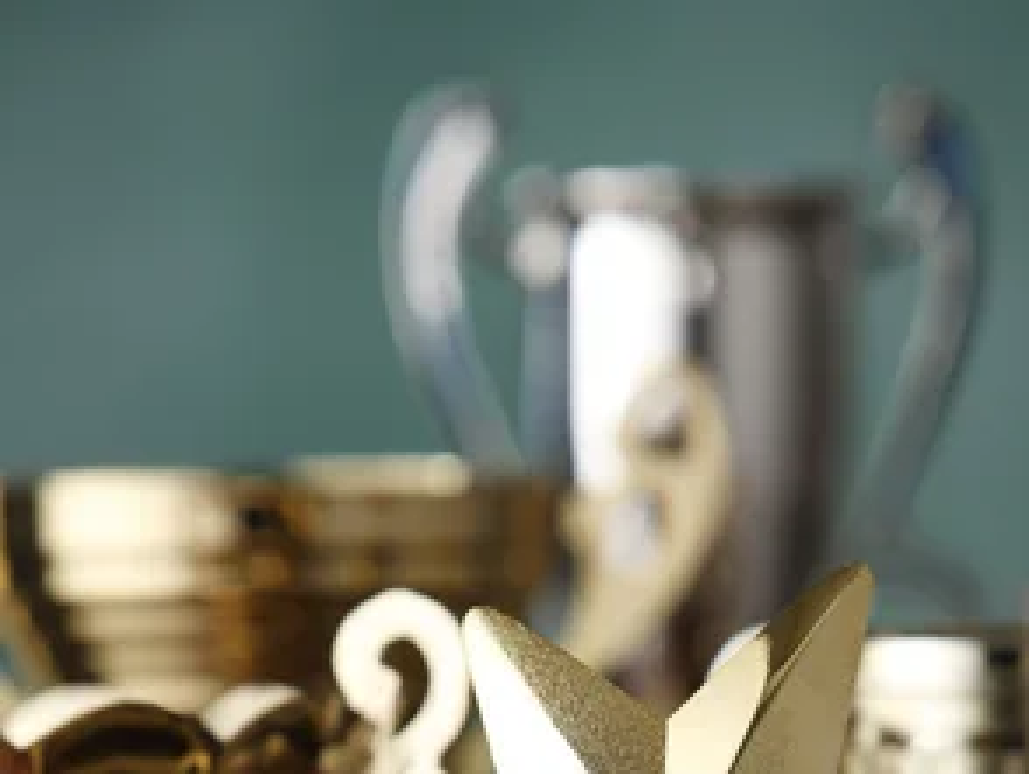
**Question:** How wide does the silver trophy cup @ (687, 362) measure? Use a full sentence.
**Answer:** The silver trophy cup @ (687, 362) measures 119 mm across.

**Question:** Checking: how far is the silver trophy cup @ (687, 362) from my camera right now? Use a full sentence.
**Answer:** The range from the camera to the silver trophy cup @ (687, 362) is 1151 mm.

